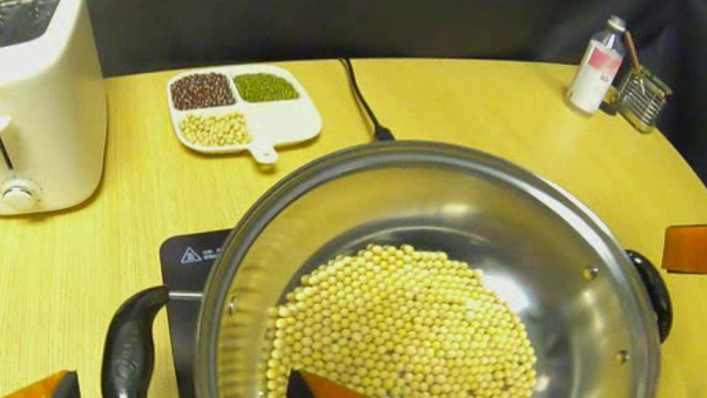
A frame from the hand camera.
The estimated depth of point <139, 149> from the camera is 0.375 m.
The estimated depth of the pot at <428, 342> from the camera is 0.248 m.
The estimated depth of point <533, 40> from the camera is 0.698 m.
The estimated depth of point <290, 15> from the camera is 0.489 m.
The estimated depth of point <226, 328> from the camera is 0.171 m.
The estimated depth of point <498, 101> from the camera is 0.609 m.
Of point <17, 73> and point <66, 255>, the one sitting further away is point <66, 255>.
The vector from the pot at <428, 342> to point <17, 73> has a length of 0.317 m.
